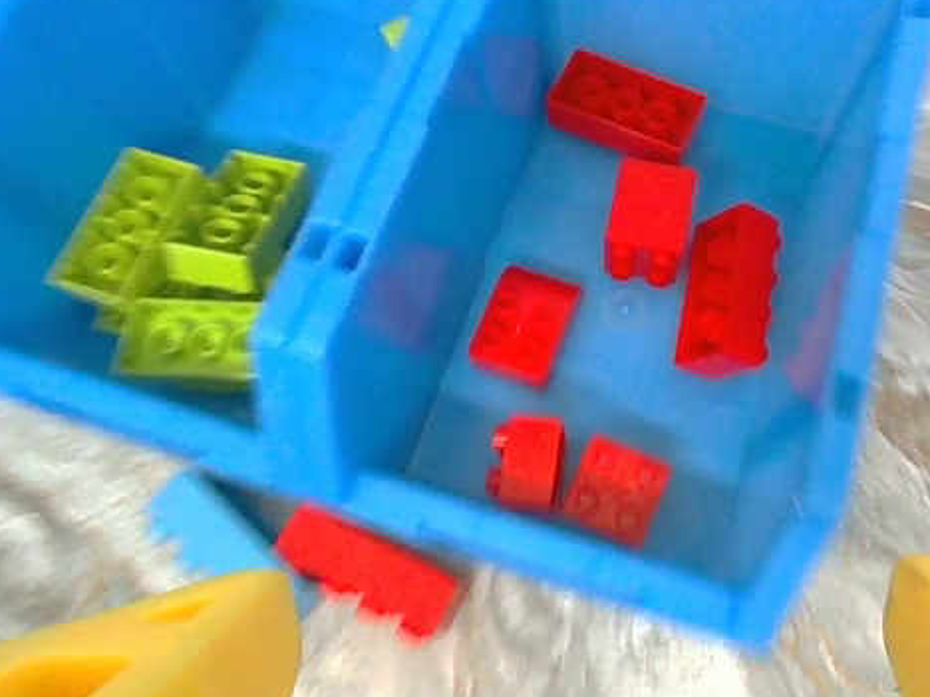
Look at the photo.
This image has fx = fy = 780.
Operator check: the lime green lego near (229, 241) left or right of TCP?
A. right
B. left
B
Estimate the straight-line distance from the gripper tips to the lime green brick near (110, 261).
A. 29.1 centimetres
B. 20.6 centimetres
A
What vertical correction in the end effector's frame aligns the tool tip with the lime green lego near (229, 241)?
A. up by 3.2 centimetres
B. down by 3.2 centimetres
B
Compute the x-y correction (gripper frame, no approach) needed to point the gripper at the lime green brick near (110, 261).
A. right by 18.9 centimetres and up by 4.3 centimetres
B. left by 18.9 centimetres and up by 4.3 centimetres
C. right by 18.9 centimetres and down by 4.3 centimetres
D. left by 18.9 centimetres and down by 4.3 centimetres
D
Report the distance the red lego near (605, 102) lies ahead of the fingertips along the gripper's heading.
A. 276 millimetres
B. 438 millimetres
A
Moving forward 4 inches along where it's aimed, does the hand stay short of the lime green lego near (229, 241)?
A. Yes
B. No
A
